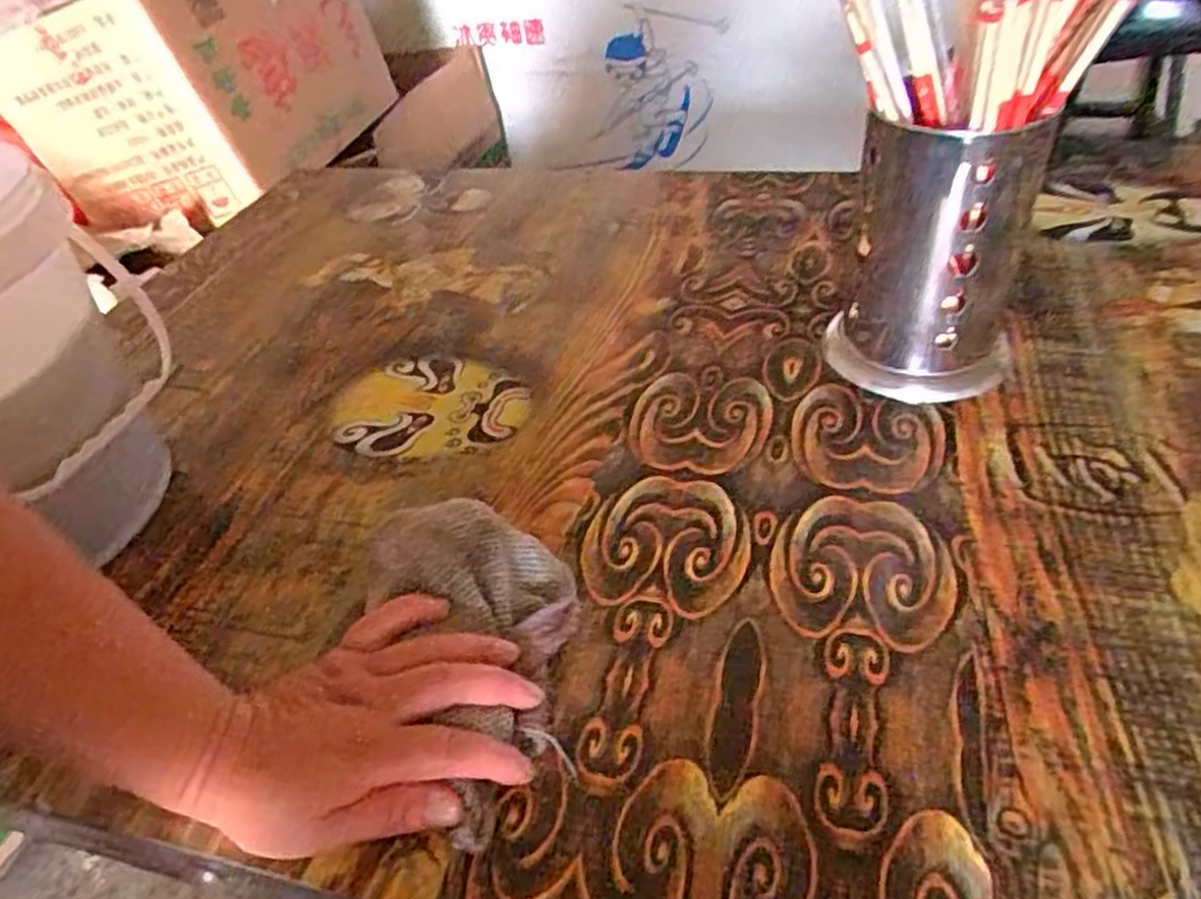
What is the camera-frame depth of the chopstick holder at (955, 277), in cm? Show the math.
Edges: (962, 132), (906, 403)
Physical size across the line of sight: about 17.4 cm
Apparent size = sqrt((962 - 906)^2 + (403 - 132)^2) = 277 px
Focal length: about 800 px
Depth = focal length * physical size / apparent size = 800 * 17.4 / 277 = 50.3 cm
